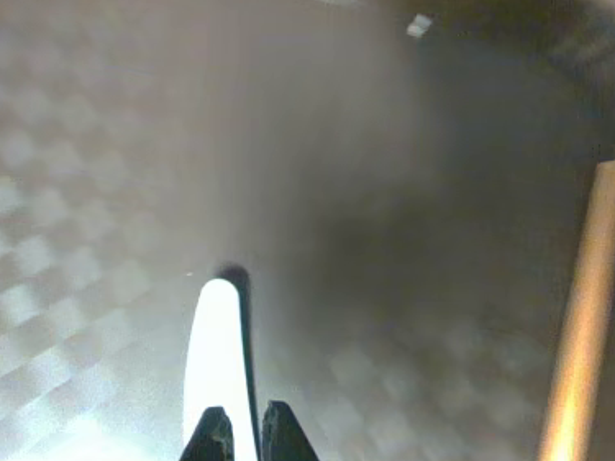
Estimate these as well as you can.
the point at <97, 76> z distance from camera: 195 millimetres
camera-to-point at <548, 28> distance: 212 millimetres
the point at <404, 260> camera distance: 192 millimetres
